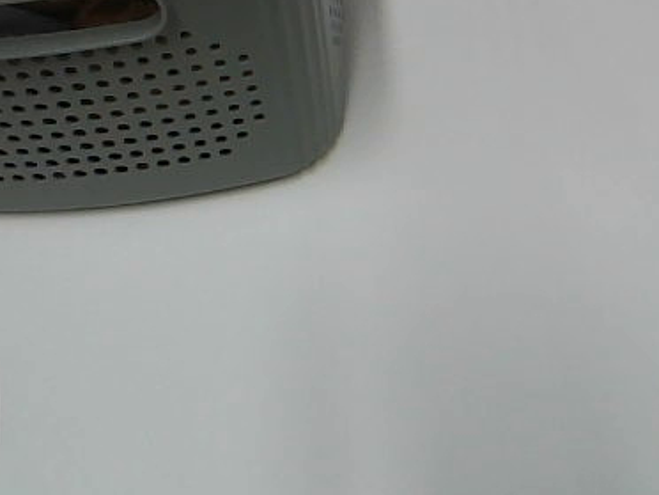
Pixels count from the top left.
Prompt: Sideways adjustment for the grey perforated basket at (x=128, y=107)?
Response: Left by 0.089 m

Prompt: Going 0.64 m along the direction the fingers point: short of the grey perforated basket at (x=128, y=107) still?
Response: No

